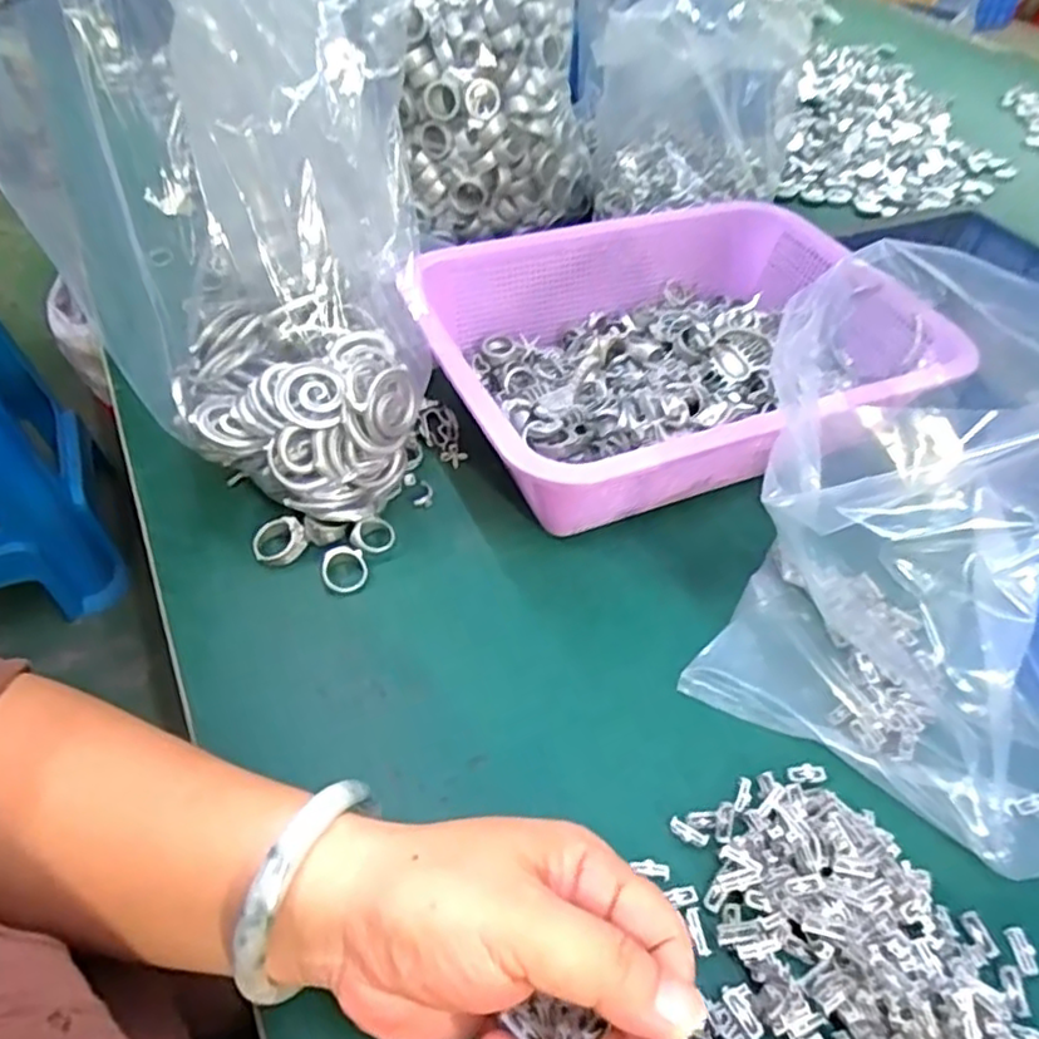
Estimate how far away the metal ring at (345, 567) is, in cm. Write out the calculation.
Edge pixels: (344, 544), (344, 595)
Real size ≈ 2.7 cm
Size in pixels = 595 − 544 = 51 px
Focal length ≈ 760 px
Depth = focal length × real size / size in pixels = 760 × 2.7 / 51 = 40.2 cm
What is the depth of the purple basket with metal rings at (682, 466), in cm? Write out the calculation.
Edge pixels: (509, 478), (967, 335)
Real size ≈ 30.0 cm
Size in pixels = √((967 − 509)² + (478 − 335)²) = 480 px
Depth = focal length × real size / size in pixels = 760 × 30.0 / 480 = 47.5 cm
